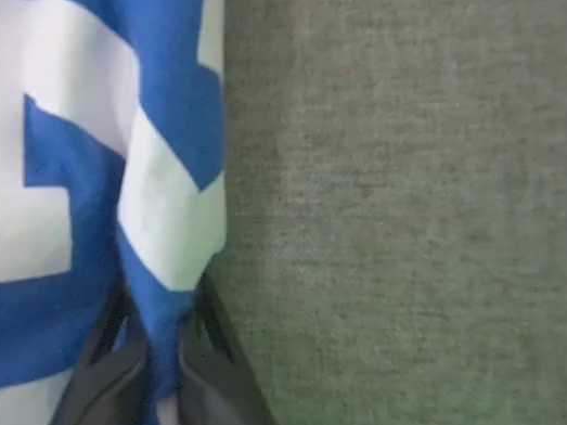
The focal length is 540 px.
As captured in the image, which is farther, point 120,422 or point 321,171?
point 321,171

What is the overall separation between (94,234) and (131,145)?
18 mm

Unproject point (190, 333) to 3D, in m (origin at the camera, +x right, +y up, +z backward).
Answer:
(-0.014, -0.018, -0.080)

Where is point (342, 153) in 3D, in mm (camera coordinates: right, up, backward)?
(10, 11, -104)

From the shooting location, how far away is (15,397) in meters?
0.085

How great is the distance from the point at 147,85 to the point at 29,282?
0.126 feet

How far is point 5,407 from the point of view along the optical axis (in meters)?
0.084

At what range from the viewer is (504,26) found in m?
0.104

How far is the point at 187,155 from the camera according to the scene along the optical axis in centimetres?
8.0

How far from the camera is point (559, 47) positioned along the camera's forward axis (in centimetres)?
10.4

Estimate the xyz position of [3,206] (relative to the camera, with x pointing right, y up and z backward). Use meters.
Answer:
(-0.046, 0.001, -0.081)

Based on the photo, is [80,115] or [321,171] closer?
[80,115]

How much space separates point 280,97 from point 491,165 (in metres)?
0.039

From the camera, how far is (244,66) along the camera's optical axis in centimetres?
10.5

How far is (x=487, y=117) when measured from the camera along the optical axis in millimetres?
103

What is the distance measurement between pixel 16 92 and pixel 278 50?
5.0 centimetres

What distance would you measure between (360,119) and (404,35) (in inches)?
0.69

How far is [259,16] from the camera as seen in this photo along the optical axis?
10.6 cm

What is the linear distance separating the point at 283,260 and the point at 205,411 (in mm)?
39

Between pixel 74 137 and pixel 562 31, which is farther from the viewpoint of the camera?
pixel 562 31

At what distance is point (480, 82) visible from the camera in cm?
10.4
